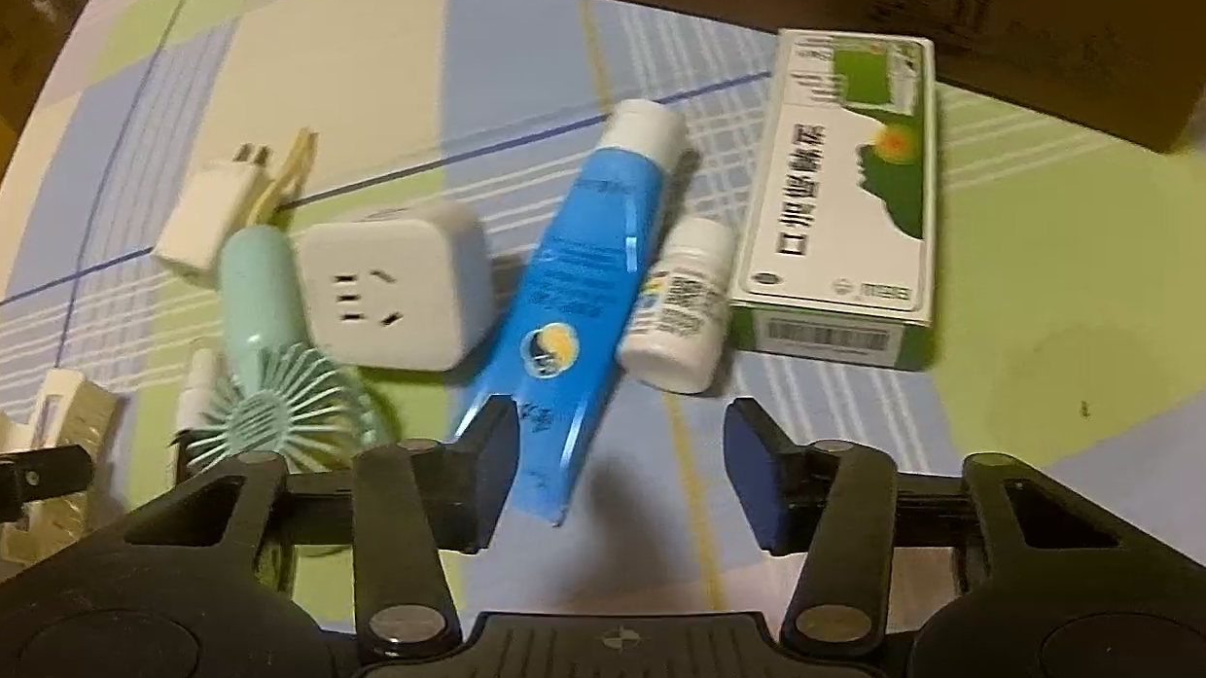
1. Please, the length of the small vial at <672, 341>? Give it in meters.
That's around 0.051 meters.
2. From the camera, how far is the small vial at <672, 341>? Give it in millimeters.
Its depth is about 194 millimeters.
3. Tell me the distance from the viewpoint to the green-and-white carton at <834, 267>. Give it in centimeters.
It's 19.1 centimeters away.
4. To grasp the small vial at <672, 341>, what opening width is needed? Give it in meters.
0.025 meters wide.
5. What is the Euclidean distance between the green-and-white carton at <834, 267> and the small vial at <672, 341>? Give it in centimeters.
Roughly 4.8 centimeters.
